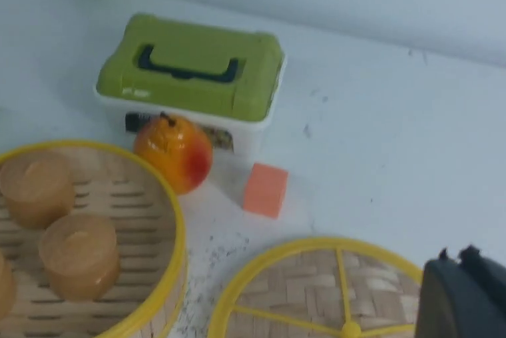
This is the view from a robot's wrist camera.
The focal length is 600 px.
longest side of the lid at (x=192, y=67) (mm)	178
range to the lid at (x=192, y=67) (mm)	640
